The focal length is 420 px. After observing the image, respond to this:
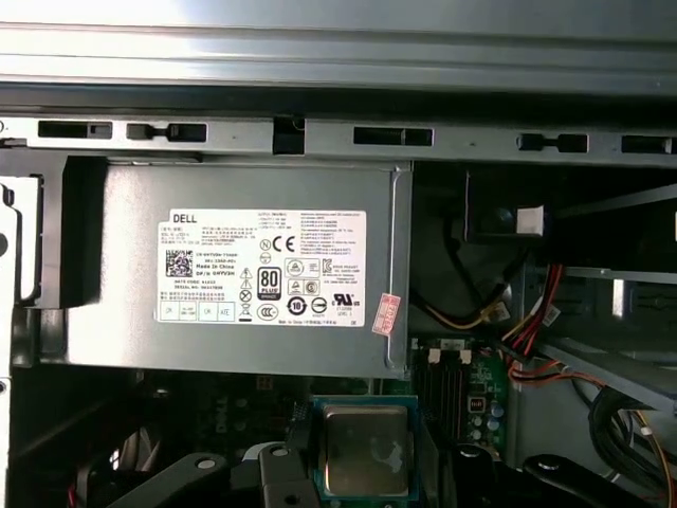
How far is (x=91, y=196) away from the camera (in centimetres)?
15.5

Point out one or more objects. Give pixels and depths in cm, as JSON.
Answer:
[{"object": "grey power supply", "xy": [234, 266], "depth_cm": 15.5}]

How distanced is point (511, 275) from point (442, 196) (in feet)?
0.26

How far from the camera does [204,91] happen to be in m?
0.14

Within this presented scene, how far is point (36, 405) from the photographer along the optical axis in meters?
0.16

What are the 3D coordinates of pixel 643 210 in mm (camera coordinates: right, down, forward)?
(138, -22, 187)

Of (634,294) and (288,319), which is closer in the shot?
(288,319)

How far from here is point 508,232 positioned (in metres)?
0.16

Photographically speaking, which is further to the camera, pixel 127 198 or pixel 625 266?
pixel 625 266

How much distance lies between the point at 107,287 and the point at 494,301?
198 millimetres

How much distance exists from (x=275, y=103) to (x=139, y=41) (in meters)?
0.05

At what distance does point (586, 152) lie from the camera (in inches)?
5.63

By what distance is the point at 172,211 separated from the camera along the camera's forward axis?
0.15m

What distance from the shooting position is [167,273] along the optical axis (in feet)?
0.51

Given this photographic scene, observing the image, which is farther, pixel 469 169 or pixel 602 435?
pixel 602 435

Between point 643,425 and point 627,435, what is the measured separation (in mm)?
27

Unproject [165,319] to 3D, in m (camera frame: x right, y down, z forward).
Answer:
(-0.065, 0.022, 0.156)

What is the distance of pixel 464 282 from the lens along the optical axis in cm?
30.3
